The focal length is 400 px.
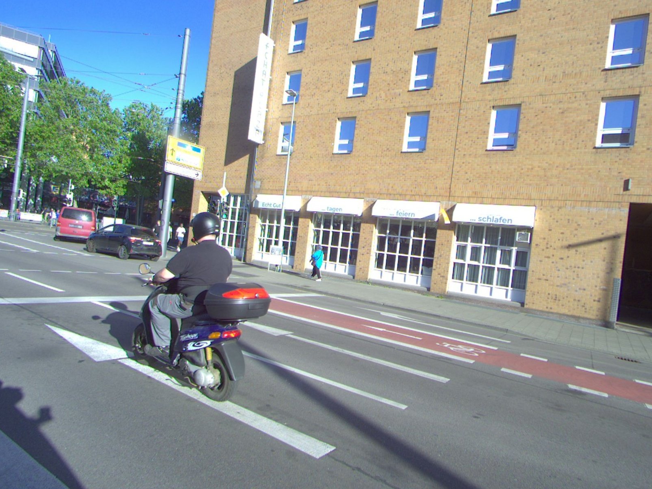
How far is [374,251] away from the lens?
19.2 metres

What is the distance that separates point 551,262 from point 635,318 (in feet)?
20.1

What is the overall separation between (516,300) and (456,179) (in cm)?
539

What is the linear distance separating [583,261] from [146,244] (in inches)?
708

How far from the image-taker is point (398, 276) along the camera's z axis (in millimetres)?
18461

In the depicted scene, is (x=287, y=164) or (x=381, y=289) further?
(x=287, y=164)

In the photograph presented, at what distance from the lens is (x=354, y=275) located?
1980cm

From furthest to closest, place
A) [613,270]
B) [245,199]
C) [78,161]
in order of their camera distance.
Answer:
[78,161] > [245,199] > [613,270]

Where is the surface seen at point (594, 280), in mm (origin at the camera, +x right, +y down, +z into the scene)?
(9633, 1241, 13780)

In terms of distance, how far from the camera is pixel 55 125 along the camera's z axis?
57186mm

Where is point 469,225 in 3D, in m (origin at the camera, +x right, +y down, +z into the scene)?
(6.12, -0.76, 16.77)

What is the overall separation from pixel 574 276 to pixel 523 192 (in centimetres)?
361

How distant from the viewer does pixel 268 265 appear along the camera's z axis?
74.9 ft

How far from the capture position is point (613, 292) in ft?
44.0

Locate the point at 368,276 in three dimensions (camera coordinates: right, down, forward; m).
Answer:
(2.07, 1.45, 19.11)

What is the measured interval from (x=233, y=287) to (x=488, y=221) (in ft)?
46.0

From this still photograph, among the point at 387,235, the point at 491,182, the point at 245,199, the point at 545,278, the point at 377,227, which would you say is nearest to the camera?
the point at 545,278

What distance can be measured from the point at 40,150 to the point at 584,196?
64702 mm

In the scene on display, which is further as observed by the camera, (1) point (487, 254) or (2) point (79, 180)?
(2) point (79, 180)

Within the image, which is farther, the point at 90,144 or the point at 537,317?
the point at 90,144

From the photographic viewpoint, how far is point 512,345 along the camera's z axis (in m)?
8.97

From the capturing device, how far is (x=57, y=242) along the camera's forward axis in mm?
23609

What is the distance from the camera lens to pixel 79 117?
57316 mm
